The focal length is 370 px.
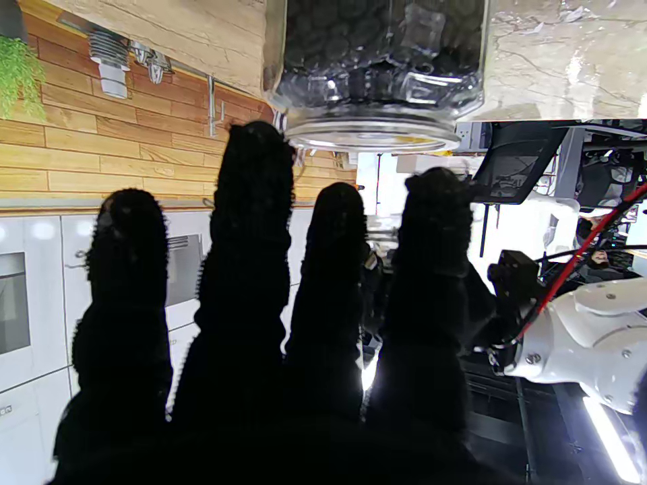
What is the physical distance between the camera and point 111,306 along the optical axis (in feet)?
0.27

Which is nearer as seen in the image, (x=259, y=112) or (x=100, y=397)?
(x=100, y=397)

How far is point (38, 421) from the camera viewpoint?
1.456 ft

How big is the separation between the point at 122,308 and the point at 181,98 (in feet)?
2.20

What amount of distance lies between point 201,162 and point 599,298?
2.077 feet

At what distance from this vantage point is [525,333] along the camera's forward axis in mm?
329

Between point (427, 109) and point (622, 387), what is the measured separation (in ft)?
0.98

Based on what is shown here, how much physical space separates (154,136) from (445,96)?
0.56 meters

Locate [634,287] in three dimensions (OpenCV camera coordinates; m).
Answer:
(0.273, 0.040, 0.355)

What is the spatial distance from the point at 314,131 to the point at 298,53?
0.115 feet

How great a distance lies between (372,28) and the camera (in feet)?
0.51

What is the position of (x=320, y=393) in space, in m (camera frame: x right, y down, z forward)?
(-0.001, 0.046, 0.112)

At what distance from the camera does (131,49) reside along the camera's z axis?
55.1cm

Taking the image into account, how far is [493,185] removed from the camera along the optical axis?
5.326 feet

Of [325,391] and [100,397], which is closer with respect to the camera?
[100,397]

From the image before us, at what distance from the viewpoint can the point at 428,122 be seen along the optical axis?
172 mm

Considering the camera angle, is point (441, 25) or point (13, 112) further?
point (13, 112)

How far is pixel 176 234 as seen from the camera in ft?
2.15

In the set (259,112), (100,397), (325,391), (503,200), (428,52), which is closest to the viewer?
(100,397)

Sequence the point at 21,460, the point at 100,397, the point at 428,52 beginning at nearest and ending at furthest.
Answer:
1. the point at 100,397
2. the point at 428,52
3. the point at 21,460

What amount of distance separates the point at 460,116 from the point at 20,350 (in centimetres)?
54.5

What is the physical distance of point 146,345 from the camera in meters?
0.09

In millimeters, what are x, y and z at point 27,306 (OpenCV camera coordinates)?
(-378, 82, 428)
